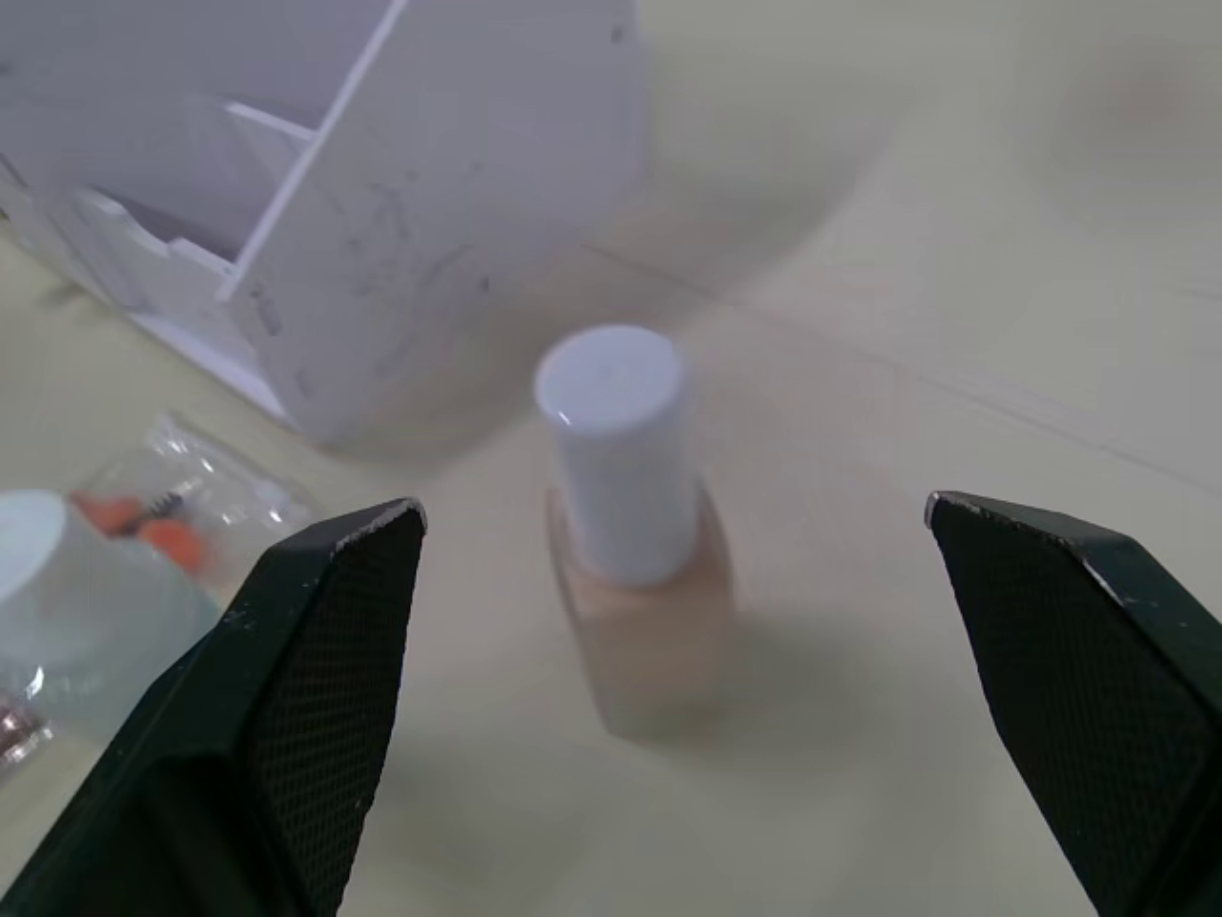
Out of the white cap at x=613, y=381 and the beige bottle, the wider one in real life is the beige bottle.
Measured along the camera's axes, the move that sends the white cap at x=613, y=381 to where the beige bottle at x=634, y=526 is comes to 0.1 inches right, 0.9 inches down and 0.5 inches forward.
